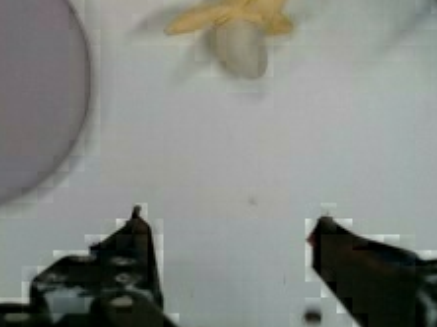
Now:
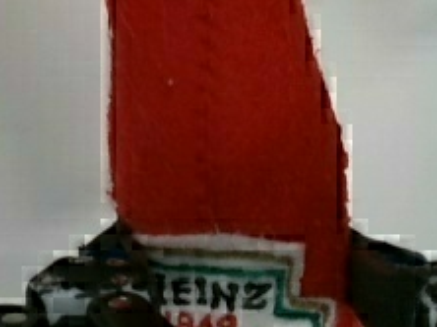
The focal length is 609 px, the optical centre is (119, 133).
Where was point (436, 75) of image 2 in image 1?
[189, 3]
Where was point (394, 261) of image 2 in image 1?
on the gripper
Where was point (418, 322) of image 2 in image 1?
on the gripper
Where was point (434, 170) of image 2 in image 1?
[201, 54]
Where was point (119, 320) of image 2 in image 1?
on the gripper
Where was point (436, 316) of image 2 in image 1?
on the gripper
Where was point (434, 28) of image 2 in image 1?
out of view
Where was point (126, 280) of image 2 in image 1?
on the gripper
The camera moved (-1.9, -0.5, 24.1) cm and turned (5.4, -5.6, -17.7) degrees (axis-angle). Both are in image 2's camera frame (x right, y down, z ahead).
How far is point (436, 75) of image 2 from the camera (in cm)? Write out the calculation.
Match in image 1: (189, 3)
Lens distortion: small
With the camera's turn undone = (189, 3) rotated by (-5.4, 5.6, 17.7) degrees = (276, 96)
Disparity in x = 276 - 436 = -160 px
Pixels from centre = 276 - 119 = 157 px
Depth = (focal length * move right - pixels from centre * move ahead) / disparity = (609 * (-1.9) - 157 * 24.1) / (-160) = (-1157.1 - 3783.7) / (-160) = -4940.8 / (-160) = 30.9 cm
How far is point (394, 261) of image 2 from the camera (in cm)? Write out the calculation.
Match in image 1: it moves with the camera, so can't triangulate
Estimated depth: about 13.7 cm
